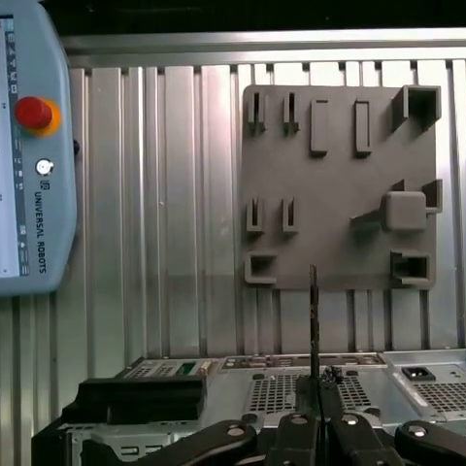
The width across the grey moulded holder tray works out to 20.2 centimetres.
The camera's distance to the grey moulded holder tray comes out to 40.8 centimetres.
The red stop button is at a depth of 35.5 centimetres.
